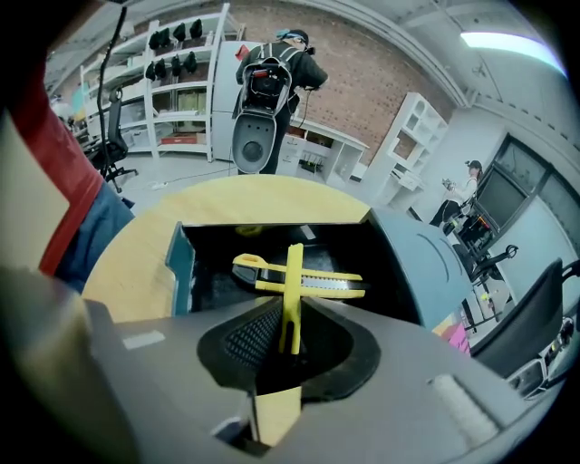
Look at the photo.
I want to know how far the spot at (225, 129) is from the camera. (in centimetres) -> 135.5
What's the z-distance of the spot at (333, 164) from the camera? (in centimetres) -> 186.5
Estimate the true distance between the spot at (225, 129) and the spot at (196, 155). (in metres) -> 0.701
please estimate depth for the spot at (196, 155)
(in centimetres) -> 165.5
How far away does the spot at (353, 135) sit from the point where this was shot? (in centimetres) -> 191.8
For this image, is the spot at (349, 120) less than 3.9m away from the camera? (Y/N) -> Y
